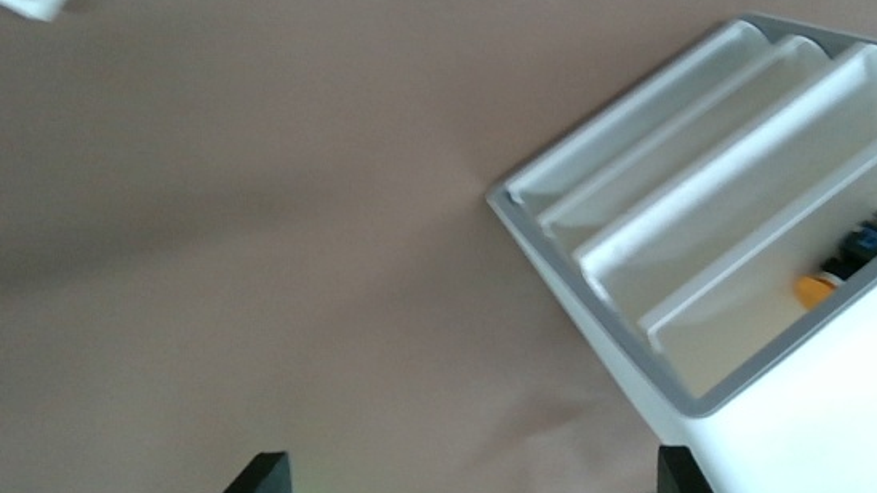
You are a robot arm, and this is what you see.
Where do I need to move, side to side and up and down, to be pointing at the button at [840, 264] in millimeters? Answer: Right 212 millimetres, then up 19 millimetres
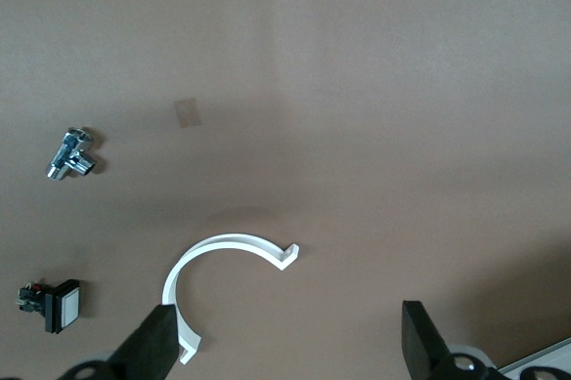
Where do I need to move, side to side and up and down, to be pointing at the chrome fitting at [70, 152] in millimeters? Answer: Left 247 millimetres, then up 56 millimetres
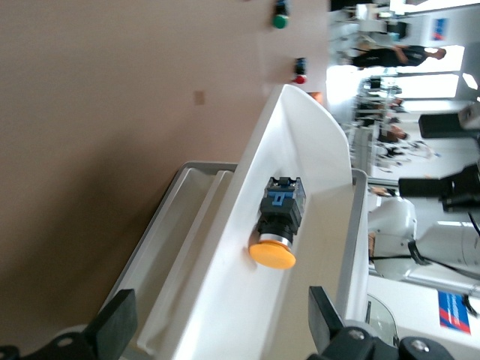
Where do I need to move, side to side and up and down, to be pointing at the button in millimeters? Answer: Right 43 millimetres, then up 20 millimetres
